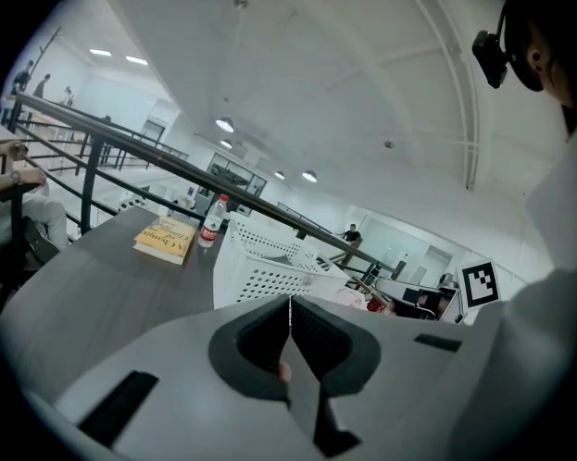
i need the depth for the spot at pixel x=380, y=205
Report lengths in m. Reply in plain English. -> The camera sees the spot at pixel x=380, y=205 at a depth of 3.462 m.
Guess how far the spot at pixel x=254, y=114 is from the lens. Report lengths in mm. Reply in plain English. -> The spot at pixel x=254, y=114 lies at roughly 3584 mm from the camera.
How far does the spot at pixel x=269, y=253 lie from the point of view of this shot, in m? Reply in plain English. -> The range from the camera to the spot at pixel x=269, y=253 is 0.522 m.
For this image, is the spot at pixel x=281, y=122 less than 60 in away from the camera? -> no
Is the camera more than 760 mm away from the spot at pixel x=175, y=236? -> no
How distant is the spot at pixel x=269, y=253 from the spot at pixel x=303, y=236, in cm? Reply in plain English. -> The spot at pixel x=303, y=236 and the spot at pixel x=269, y=253 are 54.1 cm apart.
